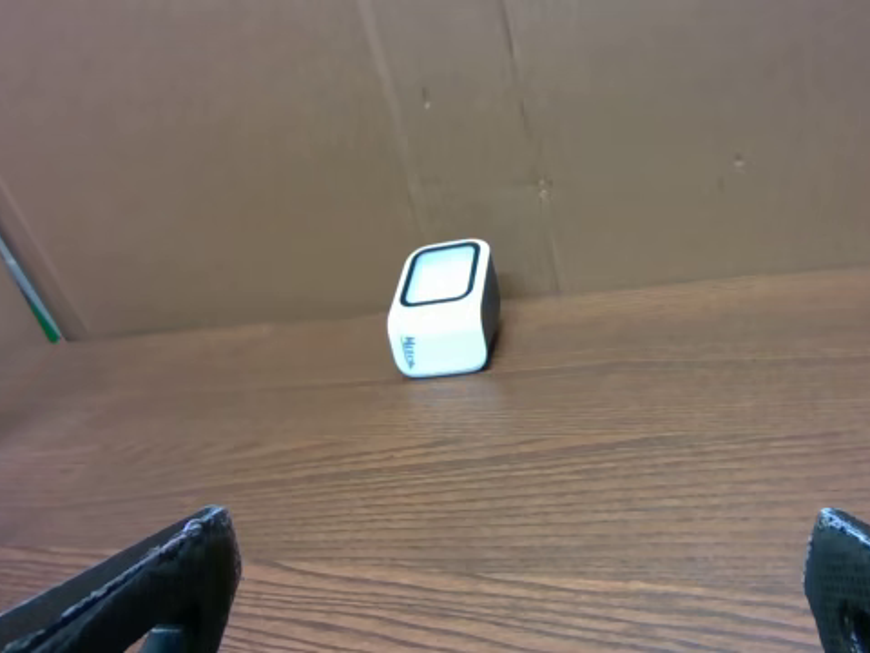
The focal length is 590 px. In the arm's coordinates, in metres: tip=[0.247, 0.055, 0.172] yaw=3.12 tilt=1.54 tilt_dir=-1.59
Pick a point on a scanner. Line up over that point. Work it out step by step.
Scanner: pixel (443, 309)
Spot straight below the gripper: below the picture
Error right in the picture ~ -0.099 m
Error up in the picture ~ 0.406 m
Picture right, in the arm's axes = (cos(yaw), sin(yaw)) = (cos(3.12), sin(3.12)) = (-1.000, 0.022)
Picture up, in the arm's axes = (-sin(yaw), cos(yaw)) = (-0.022, -1.000)
Move = error right * picture right + error up * picture up = -0.099 * (-1.000, 0.022) + 0.406 * (-0.022, -1.000) = (0.090, -0.408) m
Target = tip + move = (0.247, 0.055) + (0.090, -0.408) = (0.337, -0.353) m
Distance to move = sqrt(0.090**2 + (-0.408)**2) = 0.418 m
Lined up before the move (within 0.02 m)? 0.418 >= 0.02, so no
